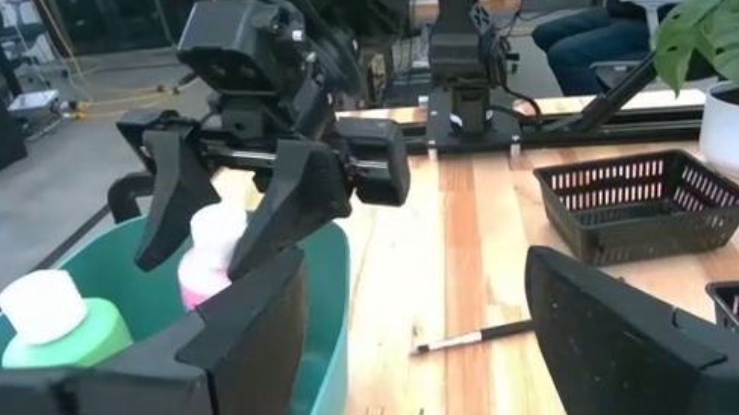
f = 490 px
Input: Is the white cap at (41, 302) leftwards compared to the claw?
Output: Yes.
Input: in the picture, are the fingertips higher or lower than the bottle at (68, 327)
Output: Higher.
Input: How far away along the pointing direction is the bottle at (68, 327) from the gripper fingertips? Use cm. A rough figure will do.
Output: 9 cm.
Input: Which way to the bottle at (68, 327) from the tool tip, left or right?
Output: Left.
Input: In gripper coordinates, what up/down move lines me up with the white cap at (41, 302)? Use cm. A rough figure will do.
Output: Down: 6 cm.
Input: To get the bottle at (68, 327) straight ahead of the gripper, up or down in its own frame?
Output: Down.
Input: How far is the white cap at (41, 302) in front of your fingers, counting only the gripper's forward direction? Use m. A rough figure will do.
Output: 0.08 m.
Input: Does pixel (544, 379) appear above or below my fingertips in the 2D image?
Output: Below.
